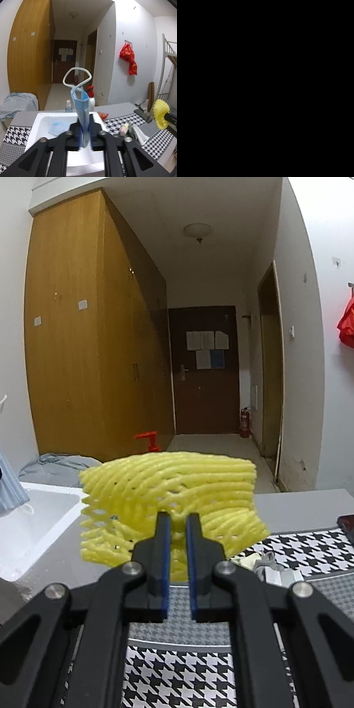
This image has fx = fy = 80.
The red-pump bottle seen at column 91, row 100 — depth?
0.38 meters
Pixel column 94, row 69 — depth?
2.20 meters
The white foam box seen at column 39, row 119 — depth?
0.18 meters
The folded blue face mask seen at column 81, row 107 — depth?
0.07 meters
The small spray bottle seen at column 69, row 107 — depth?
0.38 meters
